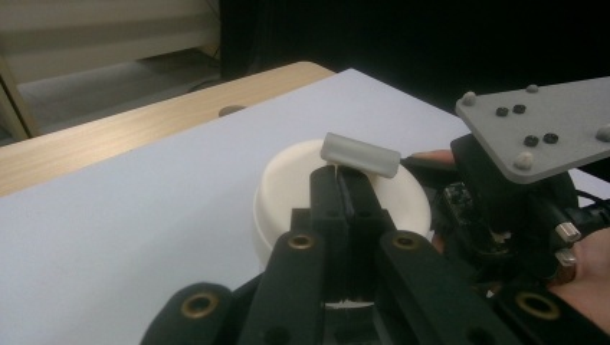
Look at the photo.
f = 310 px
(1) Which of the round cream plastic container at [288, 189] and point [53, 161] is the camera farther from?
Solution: point [53, 161]
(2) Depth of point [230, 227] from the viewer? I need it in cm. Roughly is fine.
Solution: 26 cm
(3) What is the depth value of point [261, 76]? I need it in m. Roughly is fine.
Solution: 0.54 m
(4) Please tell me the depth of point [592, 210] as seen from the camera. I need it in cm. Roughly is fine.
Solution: 11 cm
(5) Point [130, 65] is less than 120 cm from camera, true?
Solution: no
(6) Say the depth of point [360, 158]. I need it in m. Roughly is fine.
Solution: 0.12 m
